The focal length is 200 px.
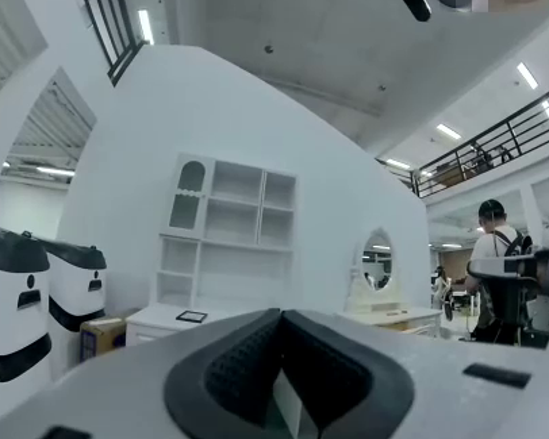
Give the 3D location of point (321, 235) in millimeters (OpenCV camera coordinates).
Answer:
(442, 156, 1898)

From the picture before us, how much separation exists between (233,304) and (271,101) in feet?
7.028

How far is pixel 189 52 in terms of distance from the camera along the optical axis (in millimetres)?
2060

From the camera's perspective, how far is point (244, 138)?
193.5 centimetres

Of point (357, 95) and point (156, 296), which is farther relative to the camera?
point (357, 95)

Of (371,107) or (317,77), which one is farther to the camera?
(371,107)

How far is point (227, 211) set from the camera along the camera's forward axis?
1.728m

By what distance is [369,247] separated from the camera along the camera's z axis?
2.009 meters

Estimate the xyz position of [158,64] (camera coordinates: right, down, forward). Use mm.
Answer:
(-1418, -1865, 1912)

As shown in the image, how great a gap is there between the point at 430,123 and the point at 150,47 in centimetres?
656.8

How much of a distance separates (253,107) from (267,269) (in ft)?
5.598

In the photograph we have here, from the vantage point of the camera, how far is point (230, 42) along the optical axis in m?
3.630

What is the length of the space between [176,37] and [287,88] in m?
2.918

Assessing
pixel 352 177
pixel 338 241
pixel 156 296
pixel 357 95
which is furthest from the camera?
pixel 357 95

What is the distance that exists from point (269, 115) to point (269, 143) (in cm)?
38.5

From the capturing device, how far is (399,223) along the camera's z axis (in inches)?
86.91

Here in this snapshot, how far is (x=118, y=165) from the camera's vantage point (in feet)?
5.187

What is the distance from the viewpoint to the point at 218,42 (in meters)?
3.612

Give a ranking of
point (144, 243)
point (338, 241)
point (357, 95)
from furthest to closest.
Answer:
point (357, 95), point (338, 241), point (144, 243)

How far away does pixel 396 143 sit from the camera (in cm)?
495.9

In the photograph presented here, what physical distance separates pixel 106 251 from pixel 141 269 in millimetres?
349

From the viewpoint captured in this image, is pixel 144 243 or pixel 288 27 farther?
pixel 288 27

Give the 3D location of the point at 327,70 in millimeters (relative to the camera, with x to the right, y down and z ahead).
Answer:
(1309, -3718, 4282)
